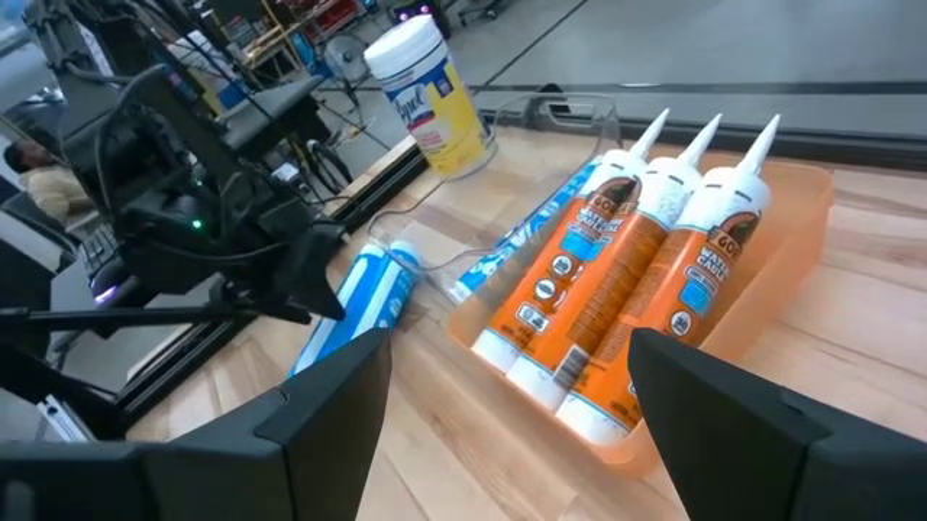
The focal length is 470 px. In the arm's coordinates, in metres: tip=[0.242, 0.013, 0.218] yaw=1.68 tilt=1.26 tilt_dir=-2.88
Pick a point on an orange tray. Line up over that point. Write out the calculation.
Orange tray: at (779, 255)
Where the gripper would land: below the picture
Gap right in the picture ≈ 0.125 m
Gap up in the picture ≈ 0.151 m
Picture right, in the arm's axes = (cos(yaw), sin(yaw)) = (cos(1.68), sin(1.68)) = (-0.109, 0.994)
Picture up, in the arm's axes = (-sin(yaw), cos(yaw)) = (-0.994, -0.109)
Move = gap right × picture right + gap up × picture up = 0.125 × (-0.109, 0.994) + 0.151 × (-0.994, -0.109) = (-0.164, 0.108) m
Target = tip + move = (0.242, 0.013) + (-0.164, 0.108) = (0.078, 0.121) m
Distance to move = √((-0.164)² + 0.108²) = 0.196 m
Lined up already (within 0.02 m)? 0.196 ≥ 0.02, so no
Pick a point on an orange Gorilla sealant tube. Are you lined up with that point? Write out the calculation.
Orange Gorilla sealant tube: at (519, 320)
Where the gripper would land: below the picture
Gap right in the picture ≈ -0.054 m
Gap up in the picture ≈ 0.177 m
Picture right, in the arm's axes = (cos(yaw), sin(yaw)) = (cos(1.68), sin(1.68)) = (-0.109, 0.994)
Picture up, in the arm's axes = (-sin(yaw), cos(yaw)) = (-0.994, -0.109)
Move = gap right × picture right + gap up × picture up = -0.054 × (-0.109, 0.994) + 0.177 × (-0.994, -0.109) = (-0.170, -0.073) m
Target = tip + move = (0.242, 0.013) + (-0.170, -0.073) = (0.072, -0.060) m
Distance to move = √((-0.170)² + (-0.073)²) = 0.185 m
Lined up (within 0.02 m)? 0.185 ≥ 0.02, so no
